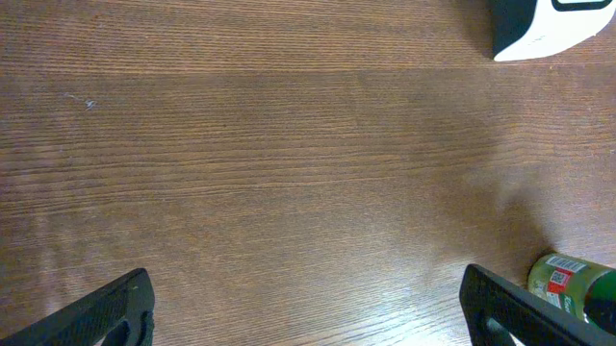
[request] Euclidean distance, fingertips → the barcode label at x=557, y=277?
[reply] 342 millimeters.
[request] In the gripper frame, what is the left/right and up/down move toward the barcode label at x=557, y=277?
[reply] Right: 253 millimeters / down: 160 millimeters.
